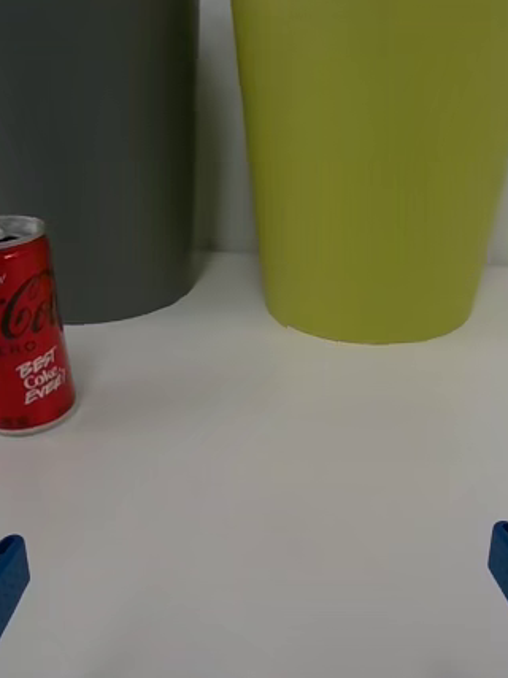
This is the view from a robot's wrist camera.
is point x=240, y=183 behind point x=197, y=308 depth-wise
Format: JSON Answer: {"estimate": true}
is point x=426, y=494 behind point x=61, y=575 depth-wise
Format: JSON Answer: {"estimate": true}
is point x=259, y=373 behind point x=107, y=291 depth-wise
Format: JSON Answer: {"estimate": false}
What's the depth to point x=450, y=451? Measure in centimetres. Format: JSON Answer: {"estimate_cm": 30.9}
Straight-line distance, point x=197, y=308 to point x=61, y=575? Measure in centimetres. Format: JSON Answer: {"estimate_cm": 26.5}
